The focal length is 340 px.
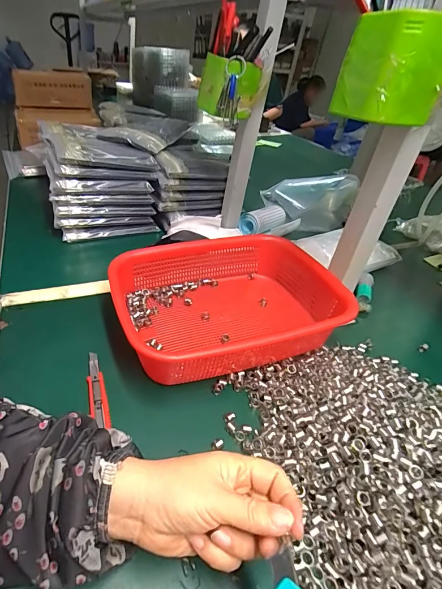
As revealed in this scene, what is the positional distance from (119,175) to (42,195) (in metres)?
0.398

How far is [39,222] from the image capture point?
85.0cm

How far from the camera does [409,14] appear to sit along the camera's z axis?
10.99 inches

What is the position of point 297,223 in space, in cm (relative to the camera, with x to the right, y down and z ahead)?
(14.8, -15.7, 74.6)

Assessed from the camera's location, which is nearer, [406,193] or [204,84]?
[204,84]

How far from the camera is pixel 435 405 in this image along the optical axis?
439mm

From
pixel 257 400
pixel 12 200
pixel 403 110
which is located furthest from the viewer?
pixel 12 200

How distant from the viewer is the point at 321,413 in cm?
37.3

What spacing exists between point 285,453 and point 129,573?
16.4cm

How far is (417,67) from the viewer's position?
0.296 metres

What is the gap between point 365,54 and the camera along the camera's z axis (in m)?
0.312

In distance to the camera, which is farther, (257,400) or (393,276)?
(393,276)

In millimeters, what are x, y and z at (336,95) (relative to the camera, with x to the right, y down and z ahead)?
(108, -199, 344)

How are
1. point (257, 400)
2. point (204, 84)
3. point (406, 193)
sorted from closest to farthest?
point (257, 400) < point (204, 84) < point (406, 193)

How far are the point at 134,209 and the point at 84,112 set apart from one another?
0.795 metres

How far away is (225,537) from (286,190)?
30.88 inches

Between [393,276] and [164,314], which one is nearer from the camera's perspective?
[164,314]

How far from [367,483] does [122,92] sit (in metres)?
2.716

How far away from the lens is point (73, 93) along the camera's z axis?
116.9 centimetres

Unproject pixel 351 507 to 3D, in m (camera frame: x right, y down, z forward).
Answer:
(0.099, 0.171, 0.314)

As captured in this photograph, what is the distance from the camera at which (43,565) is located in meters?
0.229

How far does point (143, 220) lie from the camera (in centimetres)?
66.6

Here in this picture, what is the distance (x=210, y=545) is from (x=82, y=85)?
1.418 metres
